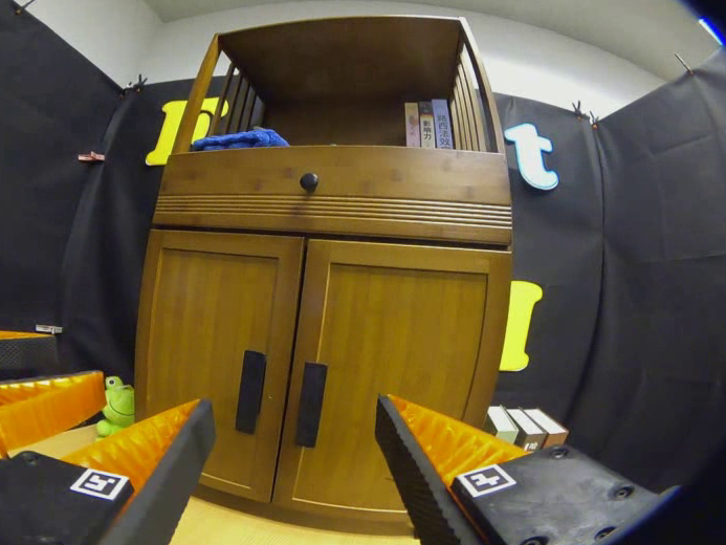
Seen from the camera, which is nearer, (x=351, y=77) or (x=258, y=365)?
(x=258, y=365)

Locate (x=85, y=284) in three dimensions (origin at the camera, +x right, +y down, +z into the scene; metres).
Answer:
(-0.914, 0.066, 0.842)

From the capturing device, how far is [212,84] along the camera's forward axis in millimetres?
1007

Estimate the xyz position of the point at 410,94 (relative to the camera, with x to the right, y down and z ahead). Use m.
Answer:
(0.161, -0.562, 0.832)

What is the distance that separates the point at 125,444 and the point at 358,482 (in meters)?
0.456

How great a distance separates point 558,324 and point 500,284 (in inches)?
27.73

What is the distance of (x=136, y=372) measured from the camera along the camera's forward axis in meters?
0.456

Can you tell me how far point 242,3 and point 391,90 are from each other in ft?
5.536

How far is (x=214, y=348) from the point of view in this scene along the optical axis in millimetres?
458

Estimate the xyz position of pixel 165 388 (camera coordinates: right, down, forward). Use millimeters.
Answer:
(-314, 228, 457)

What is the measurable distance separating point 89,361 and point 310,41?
1311 millimetres

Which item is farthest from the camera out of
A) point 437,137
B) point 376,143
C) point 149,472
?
point 376,143

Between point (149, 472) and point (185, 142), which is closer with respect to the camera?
point (149, 472)

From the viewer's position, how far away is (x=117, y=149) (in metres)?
0.936

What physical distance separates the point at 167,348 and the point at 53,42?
126.9 centimetres

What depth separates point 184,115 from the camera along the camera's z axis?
54.3 centimetres

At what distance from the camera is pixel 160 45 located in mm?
1392

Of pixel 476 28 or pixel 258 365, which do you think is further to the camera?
pixel 476 28

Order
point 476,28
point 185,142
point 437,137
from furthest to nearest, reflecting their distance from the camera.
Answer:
1. point 476,28
2. point 437,137
3. point 185,142

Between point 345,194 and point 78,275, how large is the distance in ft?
3.234

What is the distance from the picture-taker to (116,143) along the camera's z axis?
3.085 ft

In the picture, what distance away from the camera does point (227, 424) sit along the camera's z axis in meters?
0.448

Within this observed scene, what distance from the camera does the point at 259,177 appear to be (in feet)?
1.574
